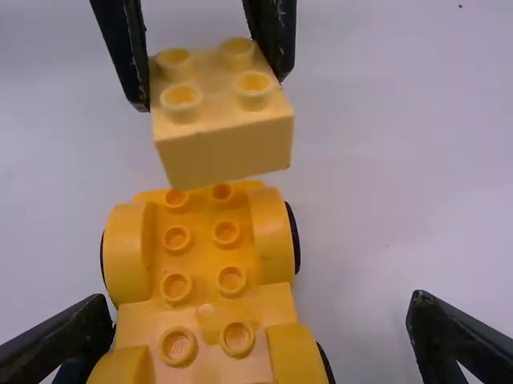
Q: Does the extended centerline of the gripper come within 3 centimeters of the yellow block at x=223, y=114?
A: No
